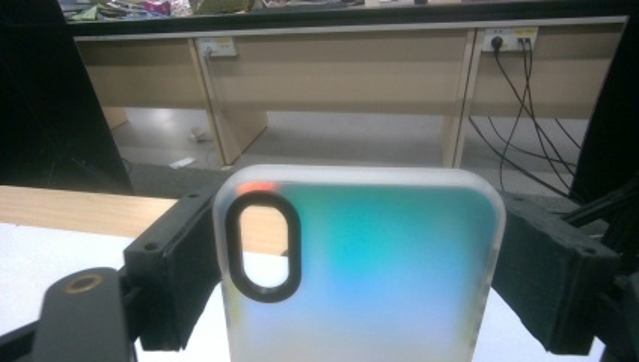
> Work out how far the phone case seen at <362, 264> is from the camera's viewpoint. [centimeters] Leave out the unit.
7.4
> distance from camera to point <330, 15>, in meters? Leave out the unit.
1.151
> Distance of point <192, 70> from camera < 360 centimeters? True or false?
True.
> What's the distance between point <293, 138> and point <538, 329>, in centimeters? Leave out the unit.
201.3
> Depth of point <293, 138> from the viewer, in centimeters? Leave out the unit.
205.2
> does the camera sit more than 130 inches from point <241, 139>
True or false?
False.
